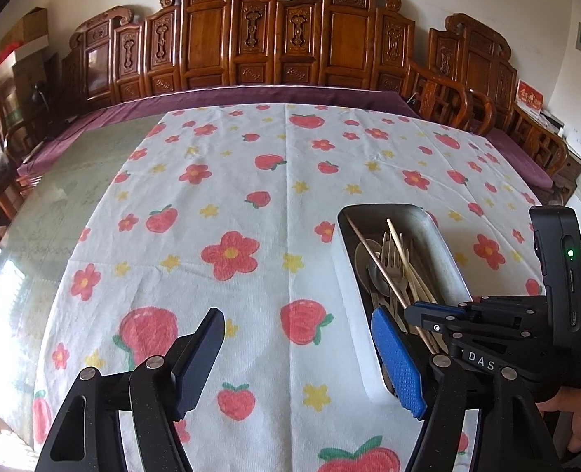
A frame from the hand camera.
> Is the distance from the camera to the point at [323, 104] greater than the distance to the point at [501, 360]? Reply YES or NO.
YES.
> What is the direct line distance between the point at [243, 61] and the point at [501, 360]?
135.8 cm.
> The point at [288, 44]: less than 170 cm from camera? Reply YES or NO.
YES.
> Depth check: which is nearer the camera, the point at [243, 61] or the point at [310, 357]?
The point at [310, 357].
> Does the point at [204, 330] sit beyond the 20 cm mark from the camera? Reply YES or NO.
NO.
> Give me the direct distance from the point at [323, 104] to the point at [310, 357].
94.1 cm.
> Straight-line distance, the point at [288, 44] to the point at [295, 370]?
130.0 cm.
